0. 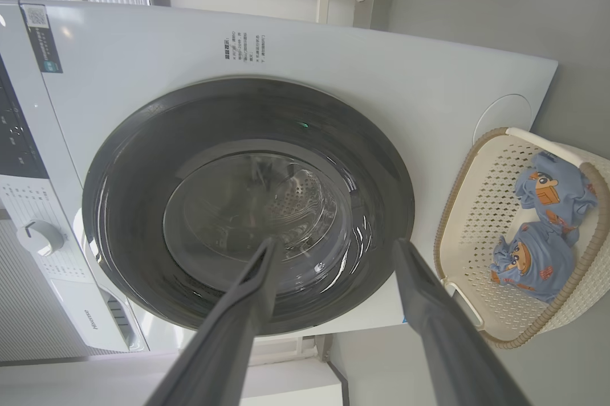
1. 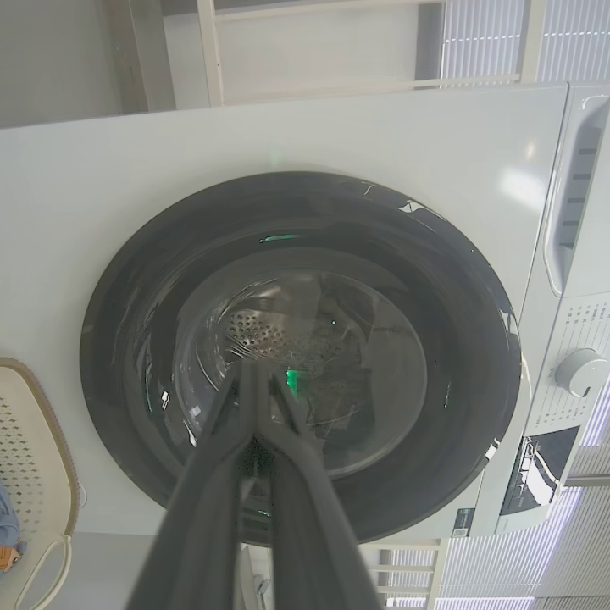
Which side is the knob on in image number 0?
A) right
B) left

B

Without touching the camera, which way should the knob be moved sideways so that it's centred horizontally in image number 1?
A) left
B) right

A

